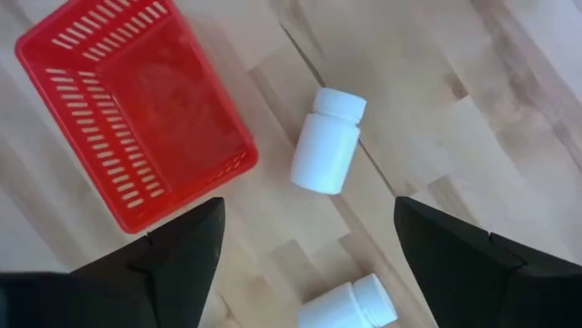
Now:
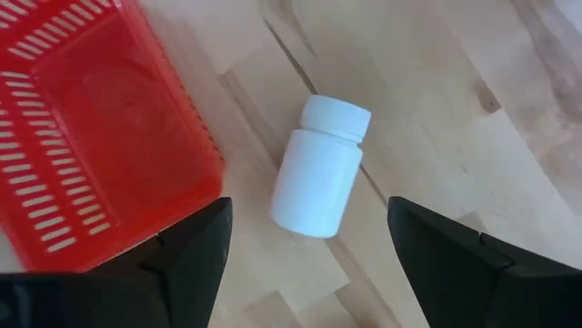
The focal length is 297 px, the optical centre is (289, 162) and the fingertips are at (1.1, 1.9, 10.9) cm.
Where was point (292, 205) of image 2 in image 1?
[308, 170]
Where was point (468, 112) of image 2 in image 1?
[442, 98]
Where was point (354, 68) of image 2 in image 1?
[353, 64]
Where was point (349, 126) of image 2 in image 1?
[350, 111]
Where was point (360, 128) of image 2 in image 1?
[358, 113]
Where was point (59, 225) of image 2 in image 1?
[131, 189]
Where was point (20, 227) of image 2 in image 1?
[107, 189]
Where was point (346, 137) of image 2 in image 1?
[347, 119]
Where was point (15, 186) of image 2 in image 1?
[100, 159]
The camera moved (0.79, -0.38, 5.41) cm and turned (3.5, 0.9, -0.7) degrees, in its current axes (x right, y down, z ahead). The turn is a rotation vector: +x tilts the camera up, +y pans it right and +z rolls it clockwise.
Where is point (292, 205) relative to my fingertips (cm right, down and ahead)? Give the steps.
Same point in image 1: (308, 170)
Lens distortion: small
With the camera's turn undone = (308, 170) rotated by (-3.5, -0.9, 0.7) degrees = (303, 188)
Disparity in y = 188 - 205 = -17 px
Pixels from centre = 188 - 162 = 26 px
Depth = (focal length * move down - pixels from centre * move ahead) / disparity = (297 * (-0.38) - 26 * 5.41) / (-17) = (-112.86 - 140.66) / (-17) = -253.52 / (-17) = 14.9 cm
Right of the camera = (x - centre x) * depth / focal length = (292 - 289) * 14.9 / 297 = 0.2 cm
Down from the camera = (y - centre y) * depth / focal length = (205 - 162) * 14.9 / 297 = 2.2 cm
From the fingertips = (right, down, depth) - fingertips = (0.2, 2.2, 14.9) - (1.1, 1.9, 10.9) = (-0.9, 0.3, 4.0) cm
Between the fingers? no
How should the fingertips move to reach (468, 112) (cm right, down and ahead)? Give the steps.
Same point in image 1: (442, 98)
Lens distortion: small
With the camera's turn undone = (442, 98) rotated by (-3.5, -0.9, 0.7) degrees = (435, 119)
Disparity in x = 435 - 468 = -33 px
Pixels from centre = 435 - 289 = 146 px
Depth = (focal length * move right - pixels from centre * move ahead) / disparity = (297 * 0.79 - 146 * 5.41) / (-33) = (234.63 - 789.86) / (-33) = -555.23 / (-33) = 16.8 cm
Right of the camera ≈ 10.3 cm
Down from the camera ≈ -2.8 cm
From the fingertips = (right, down, depth) - fingertips = (10.3, -2.8, 16.8) - (1.1, 1.9, 10.9) = (9.2, -4.7, 5.9) cm
Between the fingers? no
